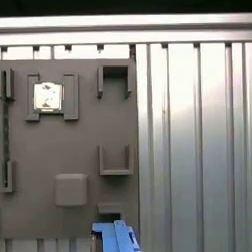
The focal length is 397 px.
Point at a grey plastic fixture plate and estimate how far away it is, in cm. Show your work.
Position in the image: (51, 146)
Edge pixels: (50, 60), (54, 238)
Span in the image = sqrt((54 - 50)**2 + (238 - 60)**2) = 178 px
True span ~ 21.7 cm
Distance = focal length * true span / span in the image = 397 * 21.7 / 178 = 48.4 cm
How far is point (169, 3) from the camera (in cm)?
132.5
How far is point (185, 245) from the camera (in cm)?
49.4
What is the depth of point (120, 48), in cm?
49.0
